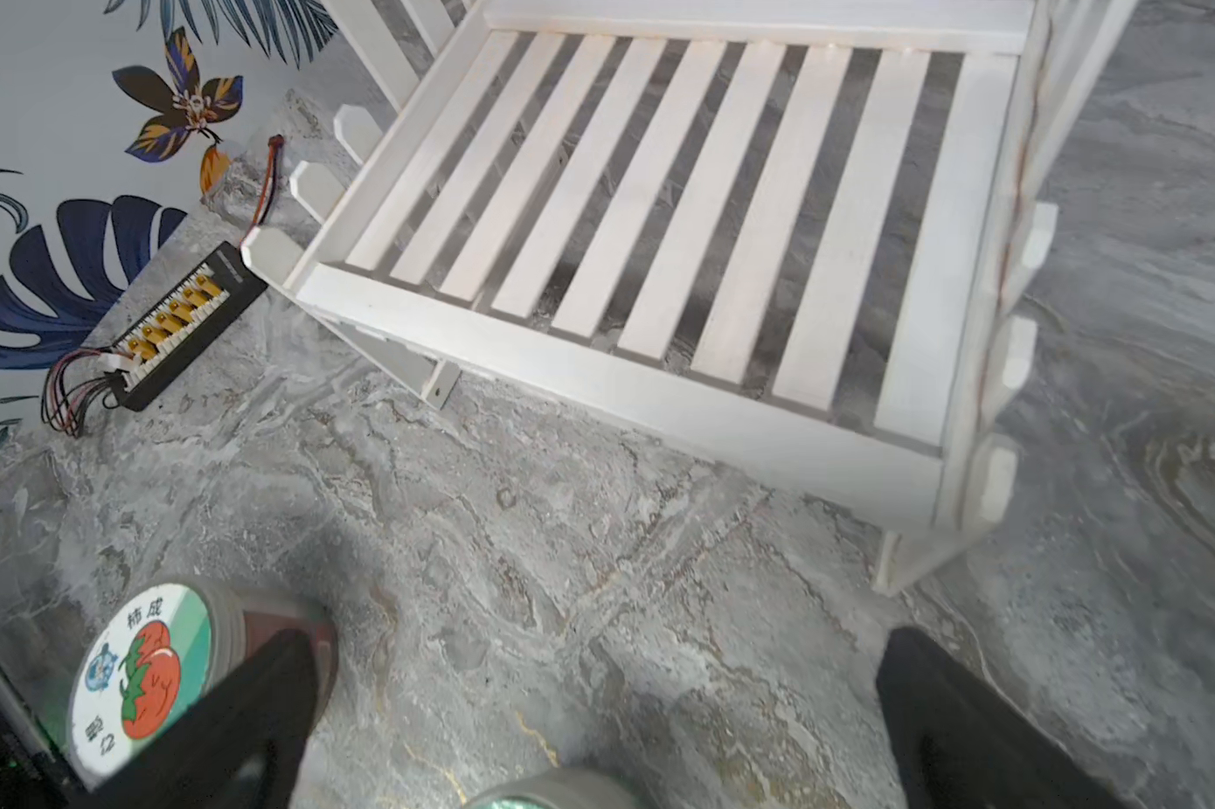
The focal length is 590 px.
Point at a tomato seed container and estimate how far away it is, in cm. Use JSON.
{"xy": [185, 631], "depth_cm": 28.2}
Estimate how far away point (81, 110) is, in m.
0.540
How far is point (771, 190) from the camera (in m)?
0.247
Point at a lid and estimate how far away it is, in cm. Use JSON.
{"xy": [144, 671], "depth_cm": 27.9}
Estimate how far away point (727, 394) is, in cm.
20.1
